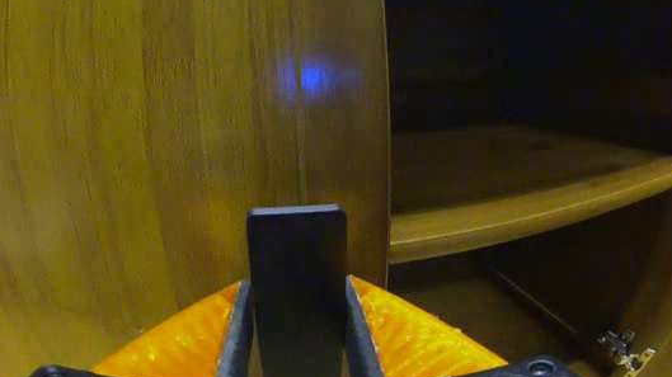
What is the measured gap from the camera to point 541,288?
0.447m

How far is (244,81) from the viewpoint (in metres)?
0.136

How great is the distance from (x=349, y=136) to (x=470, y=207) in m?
0.092

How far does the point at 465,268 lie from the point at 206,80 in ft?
1.873

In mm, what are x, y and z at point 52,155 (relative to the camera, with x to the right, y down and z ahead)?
(-109, -9, 130)

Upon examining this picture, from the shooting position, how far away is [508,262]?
526 millimetres

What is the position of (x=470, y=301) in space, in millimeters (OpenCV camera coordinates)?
(187, 186, 531)

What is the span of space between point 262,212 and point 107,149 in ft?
0.216

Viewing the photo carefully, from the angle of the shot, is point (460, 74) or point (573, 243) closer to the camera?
point (573, 243)

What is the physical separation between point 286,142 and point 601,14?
0.339 m

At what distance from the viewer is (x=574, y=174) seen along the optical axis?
0.236m

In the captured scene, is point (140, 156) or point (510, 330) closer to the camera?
point (140, 156)

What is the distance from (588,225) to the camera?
0.360 meters

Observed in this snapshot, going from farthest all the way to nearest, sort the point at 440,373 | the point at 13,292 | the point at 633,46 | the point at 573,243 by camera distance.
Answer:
the point at 573,243
the point at 633,46
the point at 13,292
the point at 440,373

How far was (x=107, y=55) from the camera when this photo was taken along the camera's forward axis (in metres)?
0.122

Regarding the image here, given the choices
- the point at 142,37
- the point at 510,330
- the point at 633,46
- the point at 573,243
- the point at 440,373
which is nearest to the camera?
the point at 440,373

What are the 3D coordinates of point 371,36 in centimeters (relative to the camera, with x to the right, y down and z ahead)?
(1.4, -6.1, 13.5)

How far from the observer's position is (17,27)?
4.28 inches

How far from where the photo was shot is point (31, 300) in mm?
149

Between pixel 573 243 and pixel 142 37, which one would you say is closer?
pixel 142 37

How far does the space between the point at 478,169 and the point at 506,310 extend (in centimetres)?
32.5

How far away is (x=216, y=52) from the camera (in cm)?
13.0

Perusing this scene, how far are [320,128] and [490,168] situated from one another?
17.5 cm
